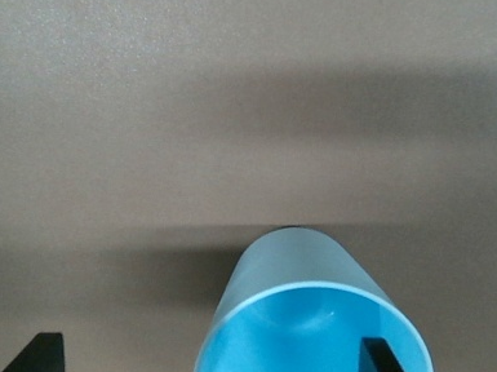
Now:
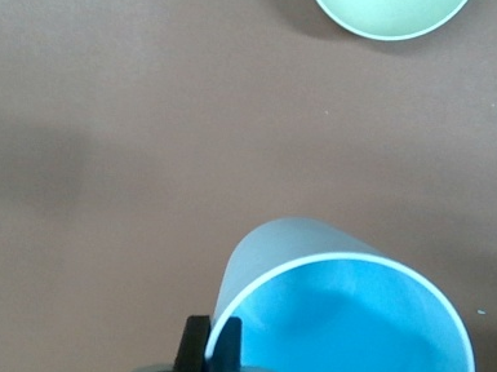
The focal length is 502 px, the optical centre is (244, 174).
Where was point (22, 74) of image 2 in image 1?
[263, 154]
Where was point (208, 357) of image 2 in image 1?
on the gripper
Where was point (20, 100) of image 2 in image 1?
[264, 201]
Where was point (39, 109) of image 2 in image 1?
[302, 210]
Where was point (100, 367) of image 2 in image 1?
out of view
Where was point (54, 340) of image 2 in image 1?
out of view
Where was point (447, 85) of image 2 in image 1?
out of view
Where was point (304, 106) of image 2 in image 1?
out of view
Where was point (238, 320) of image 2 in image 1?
on the gripper
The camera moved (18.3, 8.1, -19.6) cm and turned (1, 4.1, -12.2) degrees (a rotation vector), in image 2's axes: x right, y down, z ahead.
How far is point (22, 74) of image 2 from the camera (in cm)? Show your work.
In image 1: (263, 154)
Lens distortion: small
With the camera's turn undone = (263, 154) rotated by (-1, -4.1, 12.2) degrees = (230, 163)
Disparity in x = 230 - 22 = 208 px
Pixels from centre = 230 - 244 = -14 px
Depth = (focal length * move right - pixels from centre * move ahead) / disparity = (502 * 18.3 - (-14) * (-19.6)) / 208 = (9186.6 - 274.4) / 208 = 8912.2 / 208 = 42.8 cm
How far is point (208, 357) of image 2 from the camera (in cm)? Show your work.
In image 1: it moves with the camera, so can't triangulate
Estimated depth ~ 13.5 cm
